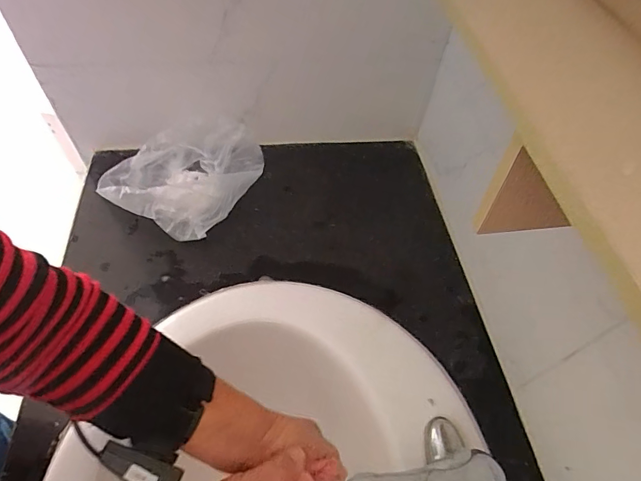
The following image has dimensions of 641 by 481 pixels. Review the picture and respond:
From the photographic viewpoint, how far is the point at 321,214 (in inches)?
23.99

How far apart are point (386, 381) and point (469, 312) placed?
0.153m

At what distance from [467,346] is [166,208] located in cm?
42.7

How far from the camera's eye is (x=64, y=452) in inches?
16.21

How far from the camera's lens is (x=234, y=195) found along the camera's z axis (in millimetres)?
560

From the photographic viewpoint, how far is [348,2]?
1.555 feet

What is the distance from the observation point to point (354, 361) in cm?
47.2

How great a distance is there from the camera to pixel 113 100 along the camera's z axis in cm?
61.2

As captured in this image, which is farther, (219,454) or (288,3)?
(288,3)

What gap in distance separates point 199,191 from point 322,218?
0.180 meters

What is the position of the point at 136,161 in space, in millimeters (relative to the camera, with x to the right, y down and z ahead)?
(-254, -109, 561)

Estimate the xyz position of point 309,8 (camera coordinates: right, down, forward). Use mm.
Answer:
(-14, -290, 509)

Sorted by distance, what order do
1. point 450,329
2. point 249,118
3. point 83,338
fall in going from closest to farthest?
point 83,338 → point 450,329 → point 249,118

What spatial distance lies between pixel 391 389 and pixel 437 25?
17.29 inches

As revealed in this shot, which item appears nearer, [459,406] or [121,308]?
[121,308]

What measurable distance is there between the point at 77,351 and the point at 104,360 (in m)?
0.021

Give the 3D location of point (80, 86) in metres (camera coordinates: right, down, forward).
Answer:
(-0.343, -0.219, 0.581)

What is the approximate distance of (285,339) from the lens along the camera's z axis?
19.28 inches

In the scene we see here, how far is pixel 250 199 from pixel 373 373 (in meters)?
0.317

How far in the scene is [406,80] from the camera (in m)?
0.642

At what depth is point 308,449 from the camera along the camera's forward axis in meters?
0.396

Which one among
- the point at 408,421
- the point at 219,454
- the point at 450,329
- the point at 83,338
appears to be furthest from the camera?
the point at 450,329

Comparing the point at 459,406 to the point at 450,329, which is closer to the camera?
the point at 459,406
